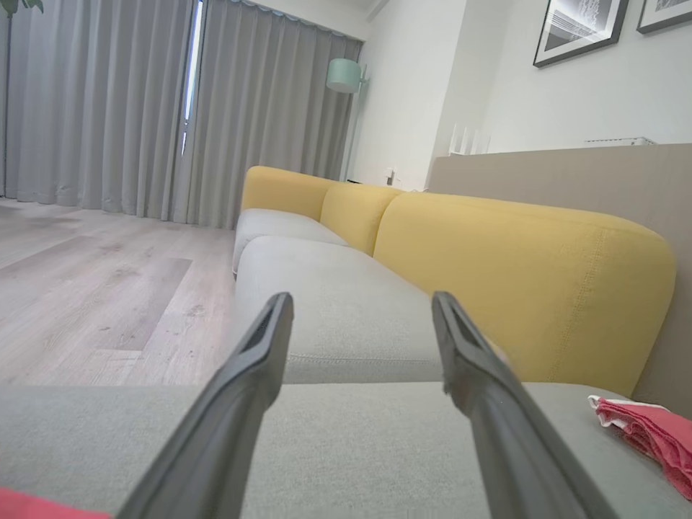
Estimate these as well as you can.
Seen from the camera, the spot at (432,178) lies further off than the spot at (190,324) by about 0.58 m.
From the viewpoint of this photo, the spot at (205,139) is 3.25 m away.
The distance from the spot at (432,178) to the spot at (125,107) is 2.72 m.
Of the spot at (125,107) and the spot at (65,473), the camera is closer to the spot at (65,473).
